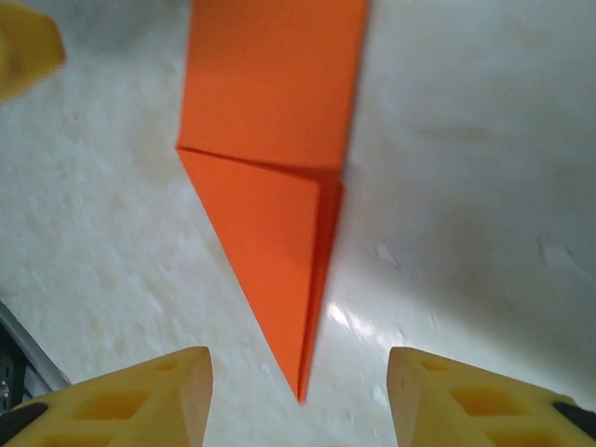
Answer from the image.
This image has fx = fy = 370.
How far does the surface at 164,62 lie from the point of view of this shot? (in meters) 0.193 m.
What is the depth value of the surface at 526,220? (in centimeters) 10.8 cm.
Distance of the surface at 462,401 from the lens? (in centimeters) 7.1 cm.
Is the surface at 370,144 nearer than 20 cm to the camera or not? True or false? True.
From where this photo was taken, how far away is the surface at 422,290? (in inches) 5.0 in.
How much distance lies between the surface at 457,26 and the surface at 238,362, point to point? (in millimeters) 164 mm.
